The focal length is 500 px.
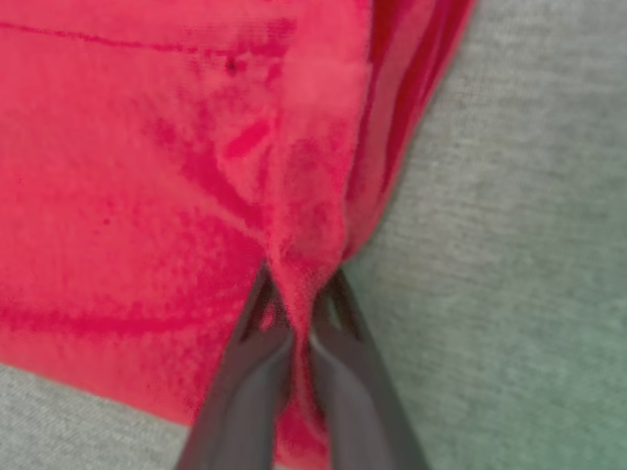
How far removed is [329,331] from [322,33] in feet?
0.152

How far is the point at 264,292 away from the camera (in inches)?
3.33

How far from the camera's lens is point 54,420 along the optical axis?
0.375 feet

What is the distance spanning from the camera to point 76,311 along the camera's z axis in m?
0.105

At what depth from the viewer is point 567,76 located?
0.247 ft

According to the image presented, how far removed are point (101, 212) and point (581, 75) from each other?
0.290 ft

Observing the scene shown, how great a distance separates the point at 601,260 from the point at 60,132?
0.330 feet

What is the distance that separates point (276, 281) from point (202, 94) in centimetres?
3.6

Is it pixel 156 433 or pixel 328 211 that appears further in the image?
pixel 156 433

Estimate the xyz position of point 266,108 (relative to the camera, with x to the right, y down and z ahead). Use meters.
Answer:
(-0.008, -0.022, 0.085)

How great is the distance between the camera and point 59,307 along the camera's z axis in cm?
10.6

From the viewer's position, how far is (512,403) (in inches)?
3.34

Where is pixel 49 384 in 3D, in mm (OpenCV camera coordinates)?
(-62, 35, 112)

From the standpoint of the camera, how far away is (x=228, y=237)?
0.091 meters

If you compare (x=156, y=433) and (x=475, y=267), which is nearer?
(x=475, y=267)

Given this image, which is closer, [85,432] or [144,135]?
[144,135]

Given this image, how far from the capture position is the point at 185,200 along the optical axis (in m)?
0.092

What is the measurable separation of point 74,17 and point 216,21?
1.23 inches

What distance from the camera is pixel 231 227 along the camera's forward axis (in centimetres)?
9.0

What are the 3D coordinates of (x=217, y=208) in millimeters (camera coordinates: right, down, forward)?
(-18, -5, 90)
